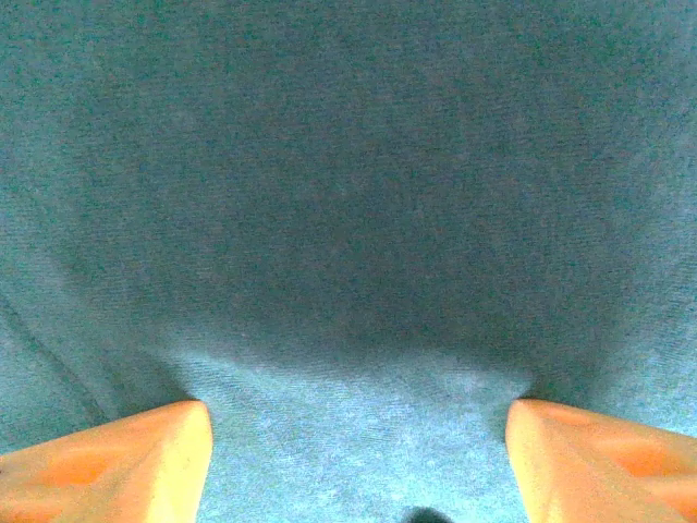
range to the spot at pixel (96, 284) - 7.8 centimeters
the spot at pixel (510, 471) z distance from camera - 9.9 centimeters
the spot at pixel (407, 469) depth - 9.9 centimeters
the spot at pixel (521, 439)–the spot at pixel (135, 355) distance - 8.0 centimeters
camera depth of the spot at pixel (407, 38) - 5.7 centimeters
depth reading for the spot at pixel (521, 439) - 8.7 centimeters
